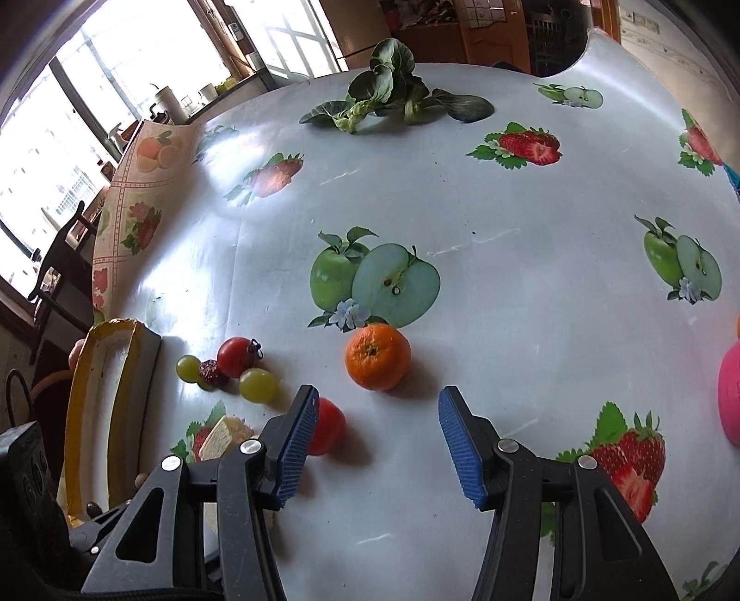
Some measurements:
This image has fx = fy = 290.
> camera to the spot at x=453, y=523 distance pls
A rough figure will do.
11 cm
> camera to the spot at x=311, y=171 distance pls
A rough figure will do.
24 cm
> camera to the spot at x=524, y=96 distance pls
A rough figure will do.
23 cm
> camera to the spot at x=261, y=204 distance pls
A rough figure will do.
24 cm
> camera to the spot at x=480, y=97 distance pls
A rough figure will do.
23 cm
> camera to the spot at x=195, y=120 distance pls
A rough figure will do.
92 cm
